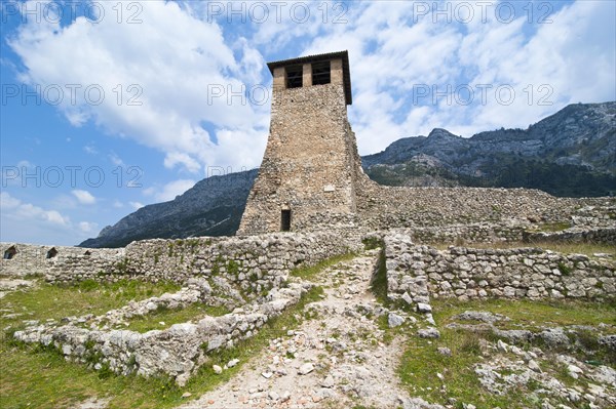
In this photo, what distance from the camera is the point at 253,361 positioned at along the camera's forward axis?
7.08 m

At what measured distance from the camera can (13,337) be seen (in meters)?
9.30

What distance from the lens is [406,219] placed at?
2461 centimetres

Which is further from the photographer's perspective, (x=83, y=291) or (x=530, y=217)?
(x=530, y=217)

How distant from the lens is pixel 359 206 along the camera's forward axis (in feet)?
84.4

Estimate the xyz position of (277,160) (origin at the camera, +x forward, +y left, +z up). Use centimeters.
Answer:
(2438, 242, 353)

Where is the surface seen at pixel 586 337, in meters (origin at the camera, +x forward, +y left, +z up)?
(7.01, -6.41, -3.07)

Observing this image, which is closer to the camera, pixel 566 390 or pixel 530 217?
pixel 566 390

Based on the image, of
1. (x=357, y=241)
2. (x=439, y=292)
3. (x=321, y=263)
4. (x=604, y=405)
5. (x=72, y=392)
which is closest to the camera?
(x=604, y=405)

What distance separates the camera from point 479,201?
24.5 meters

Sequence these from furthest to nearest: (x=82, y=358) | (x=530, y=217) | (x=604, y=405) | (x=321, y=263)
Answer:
(x=530, y=217), (x=321, y=263), (x=82, y=358), (x=604, y=405)

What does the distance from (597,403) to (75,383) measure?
420 inches

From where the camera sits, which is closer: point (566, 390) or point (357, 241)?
point (566, 390)

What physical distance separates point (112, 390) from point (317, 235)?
9959 mm

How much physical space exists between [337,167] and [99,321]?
1742cm

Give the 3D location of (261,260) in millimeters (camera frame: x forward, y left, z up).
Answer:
(12320, 1887, -2281)

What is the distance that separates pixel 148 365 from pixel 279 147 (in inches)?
781

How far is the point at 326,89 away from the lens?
25.4m

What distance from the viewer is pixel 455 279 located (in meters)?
10.3

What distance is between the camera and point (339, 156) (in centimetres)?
2362

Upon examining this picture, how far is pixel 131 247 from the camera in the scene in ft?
51.6

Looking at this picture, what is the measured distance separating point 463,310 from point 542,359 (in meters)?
2.61

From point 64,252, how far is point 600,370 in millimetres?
32369
